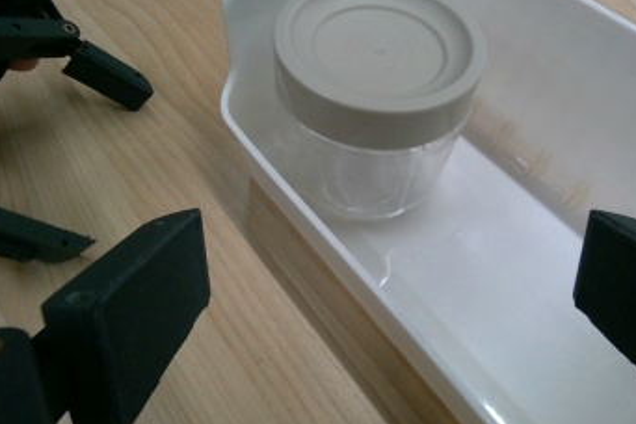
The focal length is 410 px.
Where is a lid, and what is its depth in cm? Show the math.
Position in the image: (380, 53)
Opposite edges: (278, 65), (482, 65)
Size in pixels = 482 − 278 = 204 px
Physical size ≈ 7.2 cm
Depth = focal length × physical size / size in pixels = 410 × 7.2 / 204 = 14.5 cm
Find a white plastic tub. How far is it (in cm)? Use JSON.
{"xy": [609, 129], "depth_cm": 18.8}
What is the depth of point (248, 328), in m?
0.18
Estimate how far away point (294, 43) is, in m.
0.15
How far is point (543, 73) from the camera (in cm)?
20.0
